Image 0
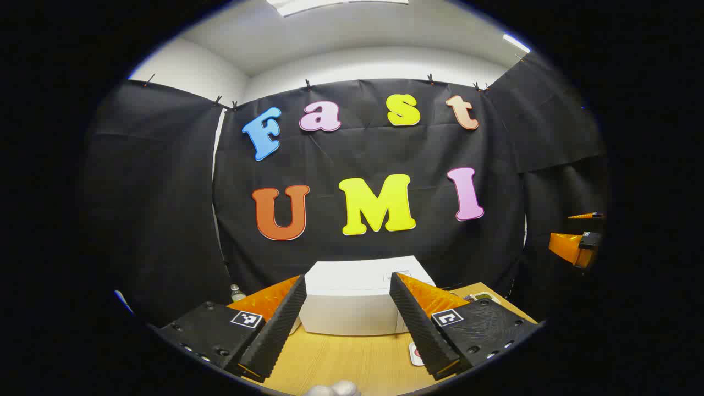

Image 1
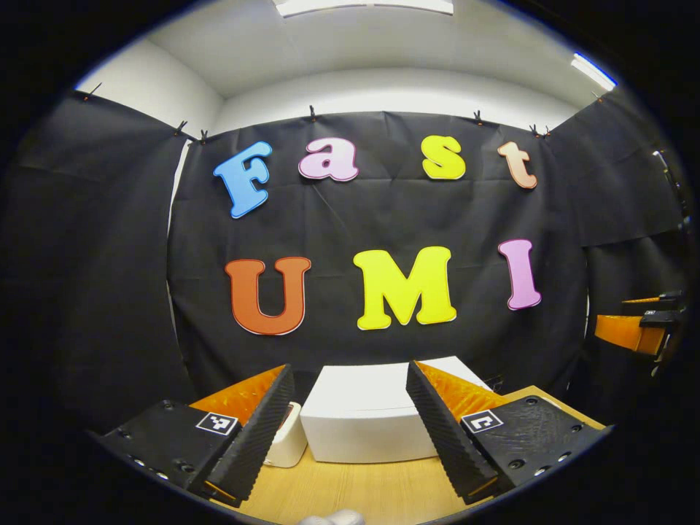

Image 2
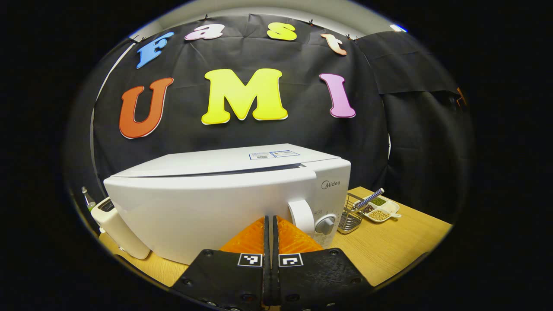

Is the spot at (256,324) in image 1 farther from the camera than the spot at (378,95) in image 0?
nope
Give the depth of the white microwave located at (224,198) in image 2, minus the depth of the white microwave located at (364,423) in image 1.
-20.1 cm
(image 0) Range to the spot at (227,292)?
67.0 cm
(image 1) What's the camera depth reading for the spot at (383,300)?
72.5 cm
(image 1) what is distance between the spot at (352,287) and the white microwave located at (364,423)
46.9 cm
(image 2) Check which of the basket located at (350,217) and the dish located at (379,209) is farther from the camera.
the dish
